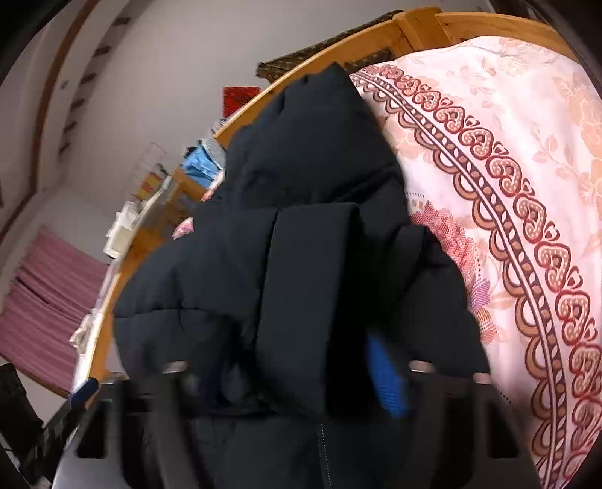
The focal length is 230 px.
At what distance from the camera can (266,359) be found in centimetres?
9.7

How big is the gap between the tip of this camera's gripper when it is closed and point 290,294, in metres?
0.039

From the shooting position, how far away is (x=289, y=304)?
9.6 centimetres

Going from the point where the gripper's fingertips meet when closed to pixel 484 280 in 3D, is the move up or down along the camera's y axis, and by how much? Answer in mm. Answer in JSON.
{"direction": "up", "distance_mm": 24}

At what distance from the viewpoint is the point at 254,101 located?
39.7 centimetres

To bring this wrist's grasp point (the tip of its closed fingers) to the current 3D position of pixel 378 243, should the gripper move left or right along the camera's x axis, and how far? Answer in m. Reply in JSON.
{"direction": "right", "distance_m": 0.042}

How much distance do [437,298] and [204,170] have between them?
3.293ft

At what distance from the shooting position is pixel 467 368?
86mm

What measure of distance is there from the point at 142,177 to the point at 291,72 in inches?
98.53

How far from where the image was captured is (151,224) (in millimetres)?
762

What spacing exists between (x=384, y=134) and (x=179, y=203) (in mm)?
1017

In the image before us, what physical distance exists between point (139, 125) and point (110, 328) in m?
2.111

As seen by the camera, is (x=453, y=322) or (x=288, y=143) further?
(x=288, y=143)

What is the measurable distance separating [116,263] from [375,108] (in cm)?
78.6

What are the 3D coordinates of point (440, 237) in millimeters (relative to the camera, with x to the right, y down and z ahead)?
(95, -14, 132)

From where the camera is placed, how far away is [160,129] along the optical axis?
166.6 centimetres

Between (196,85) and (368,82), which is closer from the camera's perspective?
(368,82)

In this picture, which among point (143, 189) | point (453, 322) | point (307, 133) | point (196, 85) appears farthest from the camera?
point (143, 189)

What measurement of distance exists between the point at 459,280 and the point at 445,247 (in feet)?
0.086

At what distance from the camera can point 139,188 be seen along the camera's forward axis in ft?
7.054

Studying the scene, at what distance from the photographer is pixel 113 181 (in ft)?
6.532

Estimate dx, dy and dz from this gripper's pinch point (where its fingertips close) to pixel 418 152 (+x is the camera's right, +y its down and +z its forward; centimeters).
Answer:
(9.3, -12.0, 1.9)

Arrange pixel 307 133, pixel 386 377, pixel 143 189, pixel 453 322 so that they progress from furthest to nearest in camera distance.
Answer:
pixel 143 189 → pixel 307 133 → pixel 453 322 → pixel 386 377

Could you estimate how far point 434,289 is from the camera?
0.114 meters

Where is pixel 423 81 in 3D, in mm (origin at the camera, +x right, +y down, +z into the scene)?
(122, -174, 149)

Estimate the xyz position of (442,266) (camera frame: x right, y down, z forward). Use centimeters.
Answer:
(8.6, 0.4, 11.9)

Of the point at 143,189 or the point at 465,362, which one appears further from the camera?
the point at 143,189
